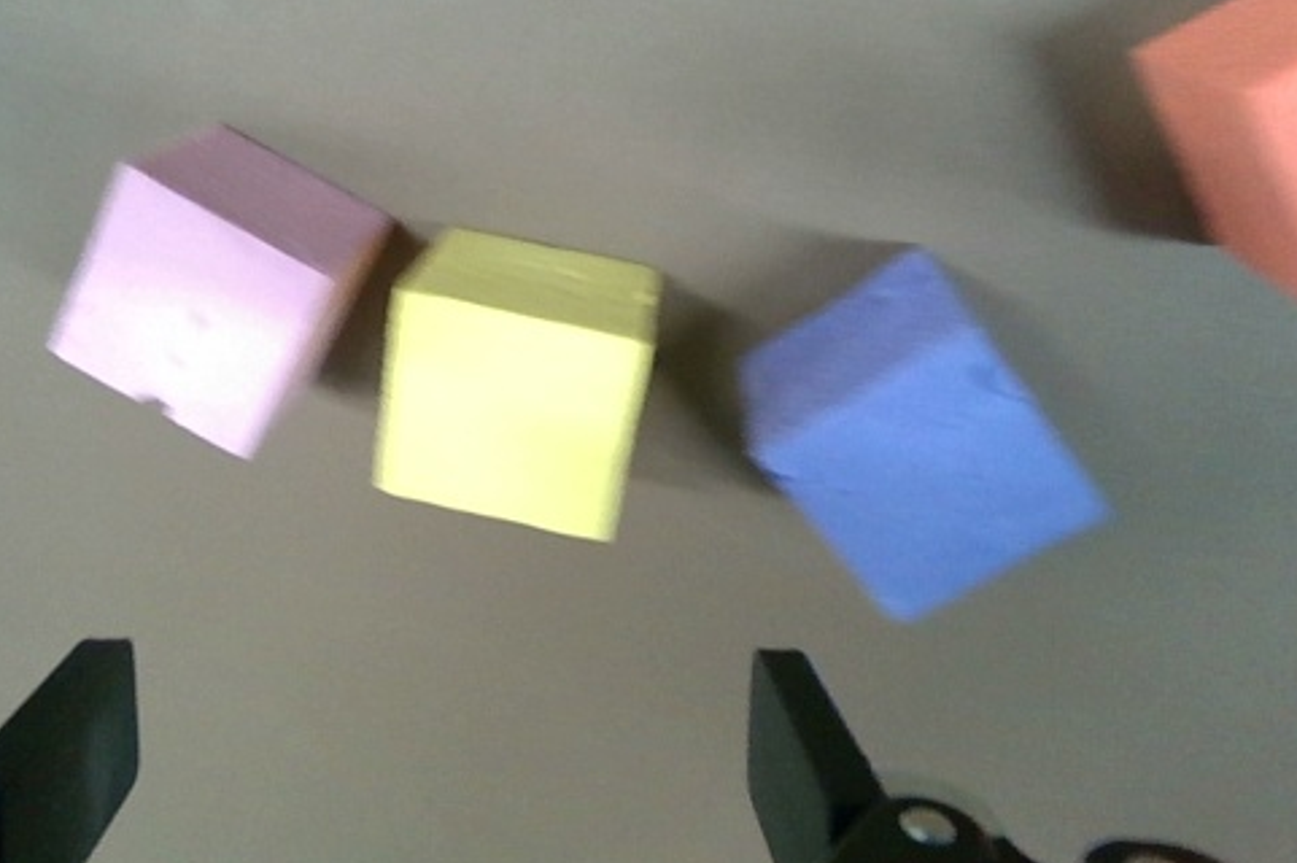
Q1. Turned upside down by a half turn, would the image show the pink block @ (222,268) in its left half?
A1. no

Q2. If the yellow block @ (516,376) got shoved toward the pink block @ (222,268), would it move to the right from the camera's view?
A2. no

